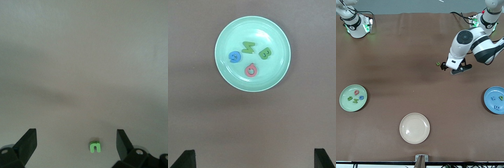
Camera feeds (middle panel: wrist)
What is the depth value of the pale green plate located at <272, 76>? 54.8 centimeters
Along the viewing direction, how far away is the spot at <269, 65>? 54.8 centimeters
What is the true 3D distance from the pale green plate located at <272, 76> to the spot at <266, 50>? 7.2 centimeters
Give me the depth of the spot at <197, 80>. 58.1 centimeters
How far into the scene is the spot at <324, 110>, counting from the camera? 56.7 centimeters
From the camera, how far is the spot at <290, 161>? 61.4 centimeters
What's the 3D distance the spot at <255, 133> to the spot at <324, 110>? 21.6 centimeters
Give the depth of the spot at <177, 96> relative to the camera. 59.8 centimeters
